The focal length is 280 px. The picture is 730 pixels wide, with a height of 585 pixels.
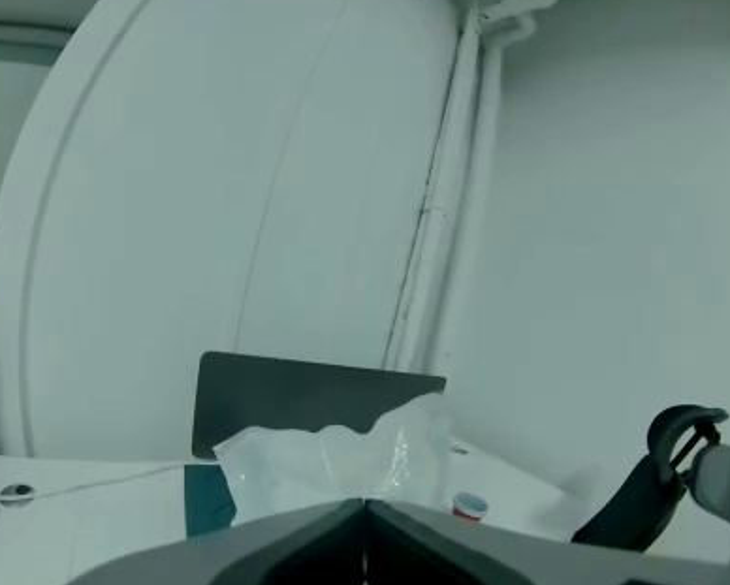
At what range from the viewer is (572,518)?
20.97 inches

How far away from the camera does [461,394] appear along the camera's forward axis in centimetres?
111.4

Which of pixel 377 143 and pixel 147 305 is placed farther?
pixel 377 143

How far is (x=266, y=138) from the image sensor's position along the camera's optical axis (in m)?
0.681

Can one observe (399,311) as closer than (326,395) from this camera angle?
No

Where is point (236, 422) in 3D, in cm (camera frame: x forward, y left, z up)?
(53.6, 28.3, -27.0)

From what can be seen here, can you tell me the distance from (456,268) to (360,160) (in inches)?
21.41

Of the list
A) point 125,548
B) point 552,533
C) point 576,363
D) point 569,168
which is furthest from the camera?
point 569,168

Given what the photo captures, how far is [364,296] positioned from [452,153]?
642 mm

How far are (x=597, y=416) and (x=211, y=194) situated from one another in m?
1.304

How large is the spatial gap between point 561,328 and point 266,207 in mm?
1035

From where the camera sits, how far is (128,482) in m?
0.355

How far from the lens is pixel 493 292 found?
1.144 m

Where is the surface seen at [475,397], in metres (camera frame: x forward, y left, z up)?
(1.072, -0.461, -0.422)

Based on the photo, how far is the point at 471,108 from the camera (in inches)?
49.35

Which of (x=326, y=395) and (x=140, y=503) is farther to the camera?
(x=326, y=395)

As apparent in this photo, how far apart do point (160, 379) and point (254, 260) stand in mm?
352

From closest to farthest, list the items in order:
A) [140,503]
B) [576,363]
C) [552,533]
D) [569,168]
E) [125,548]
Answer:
[125,548]
[140,503]
[552,533]
[576,363]
[569,168]

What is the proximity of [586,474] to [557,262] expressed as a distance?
0.790 metres

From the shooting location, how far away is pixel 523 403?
0.933 metres

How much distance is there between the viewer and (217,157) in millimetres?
611

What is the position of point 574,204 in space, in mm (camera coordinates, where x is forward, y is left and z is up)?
(992, -810, 385)

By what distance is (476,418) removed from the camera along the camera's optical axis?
3.413 ft
